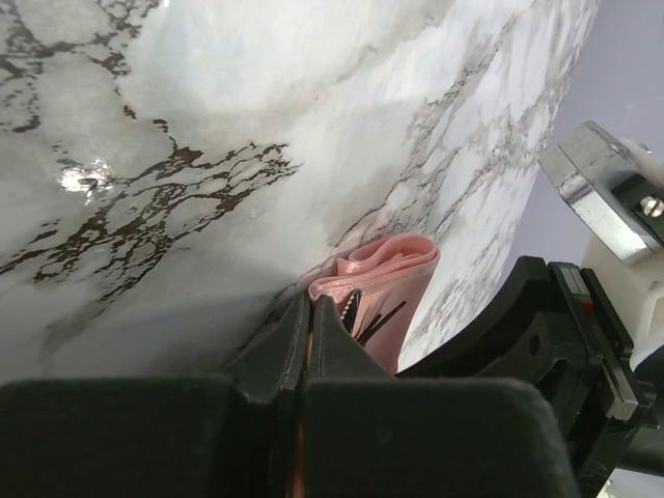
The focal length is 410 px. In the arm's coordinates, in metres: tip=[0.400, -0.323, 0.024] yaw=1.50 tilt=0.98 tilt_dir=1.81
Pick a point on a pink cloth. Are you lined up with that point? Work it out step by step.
Pink cloth: pixel (392, 269)
Where the gripper would land, going straight down: (302, 298)
Error right in the image: about 0.041 m
Error up in the image: about -0.005 m, ignoring height (the point only appears above the landing spot because of the viewpoint)
Image right, in the arm's axes = (cos(yaw), sin(yaw)) = (cos(1.50), sin(1.50)) = (0.071, 0.997)
Image up, in the arm's axes = (-sin(yaw), cos(yaw)) = (-0.997, 0.071)
Move = error right * image right + error up * image up = 0.041 * (0.071, 0.997) + (-0.005) * (-0.997, 0.071) = (0.008, 0.041) m
Target = tip + move = (0.400, -0.323) + (0.008, 0.041) = (0.408, -0.282) m
Length of the move = sqrt(0.008^2 + 0.041^2) = 0.042 m
Lined up (within 0.02 m)? 0.042 >= 0.02, so no
